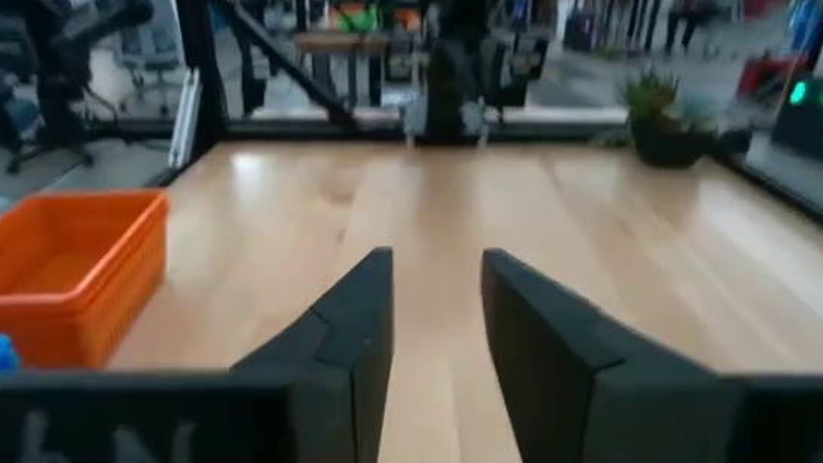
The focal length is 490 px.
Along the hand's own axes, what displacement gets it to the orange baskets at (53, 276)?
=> left: 29.1 centimeters, then down: 14.5 centimeters, then forward: 24.8 centimeters
